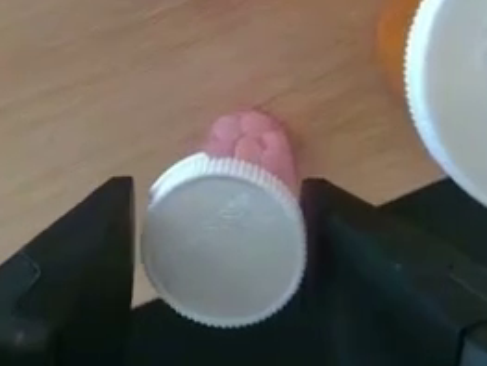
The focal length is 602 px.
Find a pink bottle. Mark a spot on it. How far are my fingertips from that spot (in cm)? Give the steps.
Where the fingertips would meet: at (220, 204), depth ≈ 11.0 cm
Pink bottle: at (219, 246), depth ≈ 9.7 cm
Ahead = object depth − fingertip depth = 9.7 − 11.0 = -1.3 cm
Right of the fingertips ≈ -0.1 cm
Down from the fingertips ≈ 0.5 cm
Straight-line distance = √(ahead² + right² + down²) = √((-1.3)² + (-0.1)² + 0.5²) = 1.4 cm
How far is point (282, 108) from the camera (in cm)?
15.1
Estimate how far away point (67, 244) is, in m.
0.08
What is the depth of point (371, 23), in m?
0.14
